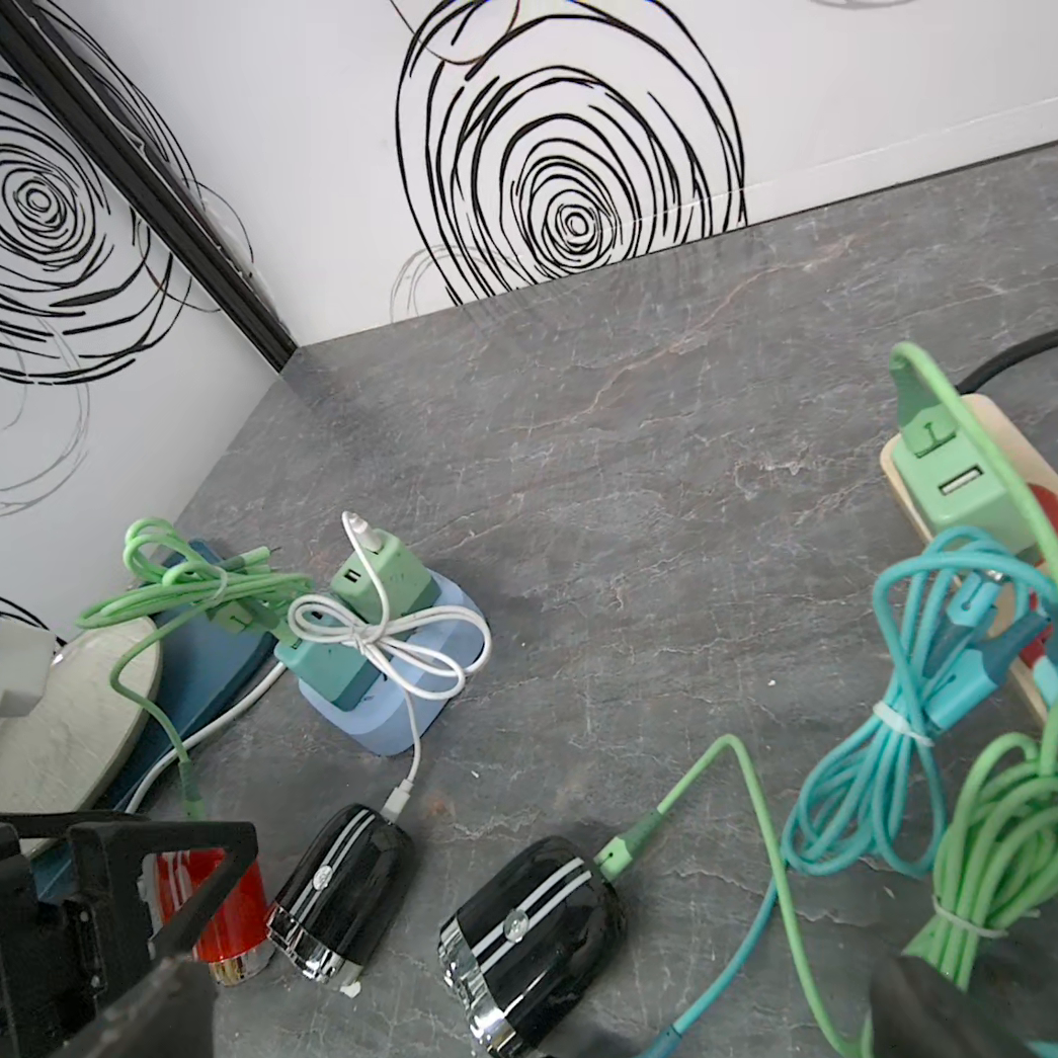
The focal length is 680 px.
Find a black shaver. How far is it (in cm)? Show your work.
Position in the image: (527, 943)
Edge pixels: (477, 892), (581, 997)
Size in pixels = sqrt((581 - 477)**2 + (997 - 892)**2) = 148 px
Actual size ~ 5.4 cm
Depth = focal length * actual size / size in pixels = 680 * 5.4 / 148 = 24.8 cm
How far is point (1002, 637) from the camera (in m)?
0.197
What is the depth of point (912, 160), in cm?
46.0
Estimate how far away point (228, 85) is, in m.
0.635
